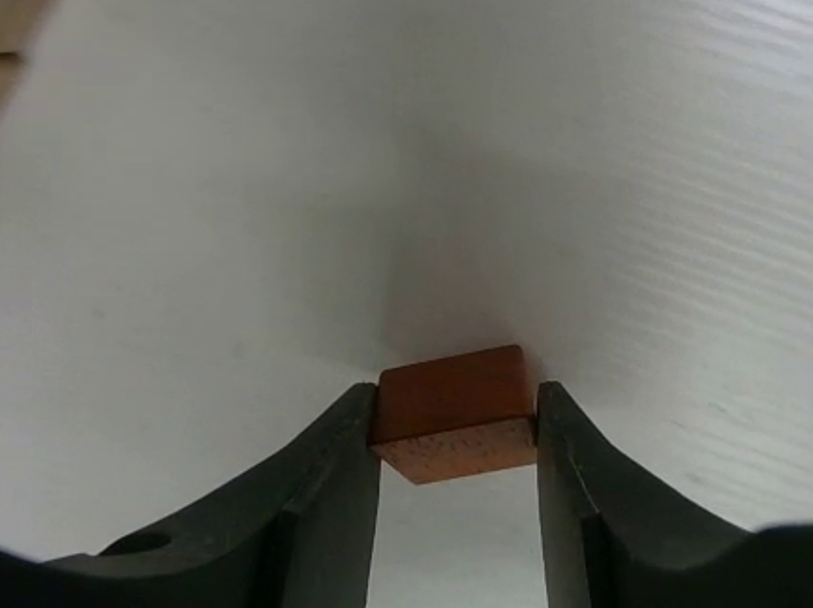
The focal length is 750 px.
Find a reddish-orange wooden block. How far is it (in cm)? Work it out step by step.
Pixel: (451, 417)
Edges: (442, 360), (463, 476)
Span in the image = √((463 - 442)² + (476 - 360)²) = 118 px
Real span ≈ 2.3 cm
Distance from the camera = focal length × real span / span in the image = 750 × 2.3 / 118 = 14.6 cm
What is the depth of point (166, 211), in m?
0.151
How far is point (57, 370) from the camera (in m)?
0.170
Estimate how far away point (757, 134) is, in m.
0.129
